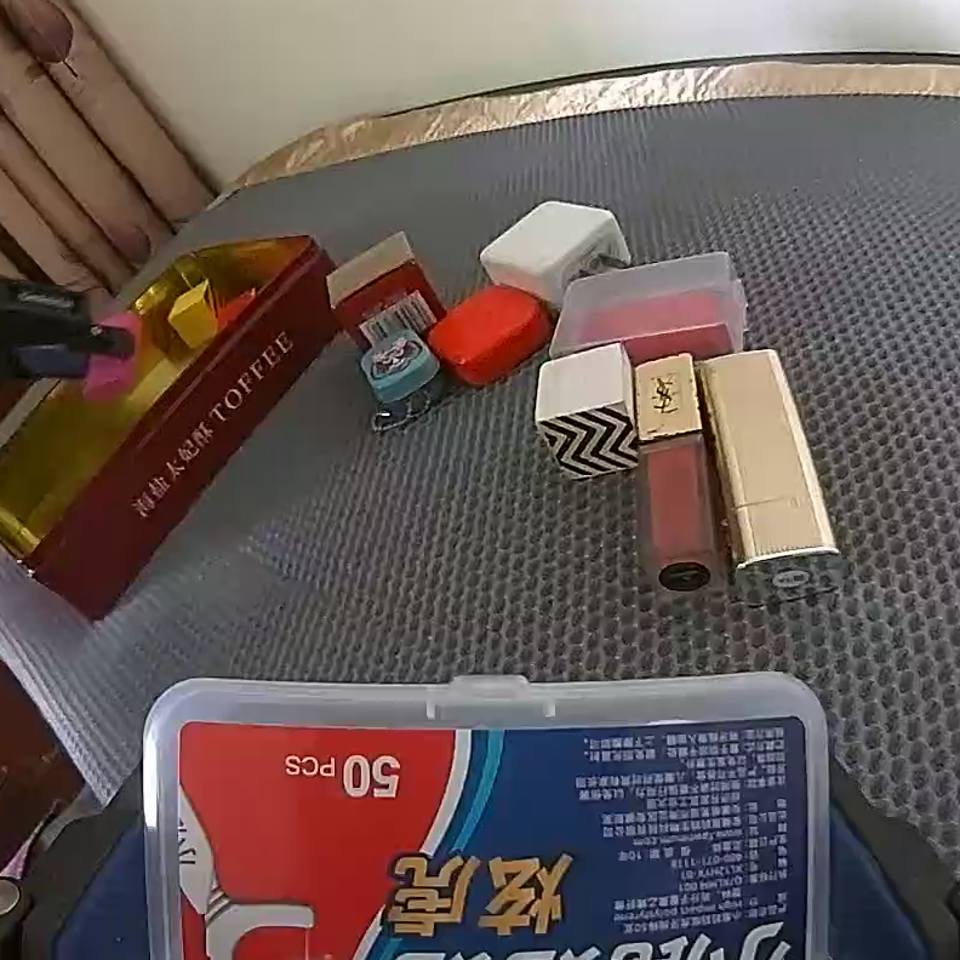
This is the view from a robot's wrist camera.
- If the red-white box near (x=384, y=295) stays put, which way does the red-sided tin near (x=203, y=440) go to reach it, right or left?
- right
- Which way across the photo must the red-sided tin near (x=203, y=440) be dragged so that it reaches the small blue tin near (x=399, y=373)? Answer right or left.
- right
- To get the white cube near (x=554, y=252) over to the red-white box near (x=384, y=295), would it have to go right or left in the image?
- left
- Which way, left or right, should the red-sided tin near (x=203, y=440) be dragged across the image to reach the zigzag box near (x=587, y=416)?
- right
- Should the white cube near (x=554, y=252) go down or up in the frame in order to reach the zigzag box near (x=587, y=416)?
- down
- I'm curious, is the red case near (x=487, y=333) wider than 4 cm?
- yes
